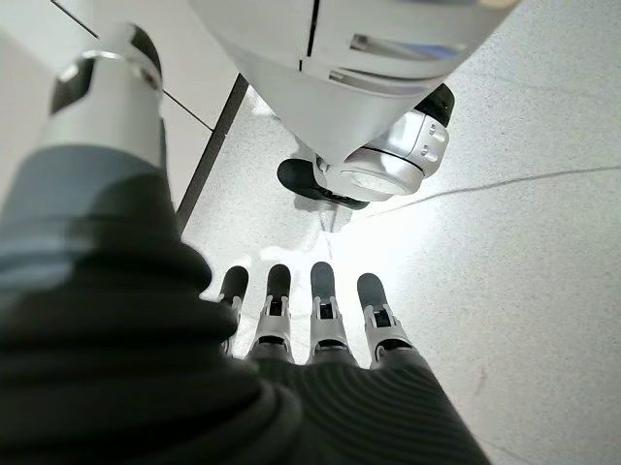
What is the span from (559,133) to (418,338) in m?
0.47

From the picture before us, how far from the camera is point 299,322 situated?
60.4 cm

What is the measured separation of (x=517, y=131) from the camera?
530 millimetres

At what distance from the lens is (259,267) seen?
0.61 meters

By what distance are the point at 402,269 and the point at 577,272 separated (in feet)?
1.05

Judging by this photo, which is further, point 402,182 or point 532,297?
point 532,297

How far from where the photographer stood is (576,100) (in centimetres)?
51.4

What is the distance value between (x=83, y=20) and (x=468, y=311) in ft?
2.32

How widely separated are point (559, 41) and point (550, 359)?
0.60 meters

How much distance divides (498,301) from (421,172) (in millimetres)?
440

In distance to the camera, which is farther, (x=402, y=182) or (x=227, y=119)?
(x=227, y=119)

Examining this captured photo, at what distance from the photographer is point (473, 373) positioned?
55.2 cm

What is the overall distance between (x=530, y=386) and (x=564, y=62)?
24.22 inches

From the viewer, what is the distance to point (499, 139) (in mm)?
534

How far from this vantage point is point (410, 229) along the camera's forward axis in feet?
1.85

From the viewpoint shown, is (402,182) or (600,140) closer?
(402,182)

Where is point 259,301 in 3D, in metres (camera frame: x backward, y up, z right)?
(-0.616, -0.143, -0.053)

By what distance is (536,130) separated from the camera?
52.5 centimetres

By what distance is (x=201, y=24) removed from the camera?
388 millimetres

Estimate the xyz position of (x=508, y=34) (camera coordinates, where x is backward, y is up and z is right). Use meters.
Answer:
(-0.524, 0.379, 0.422)

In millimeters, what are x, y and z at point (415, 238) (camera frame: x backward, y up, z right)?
(-563, -6, 259)
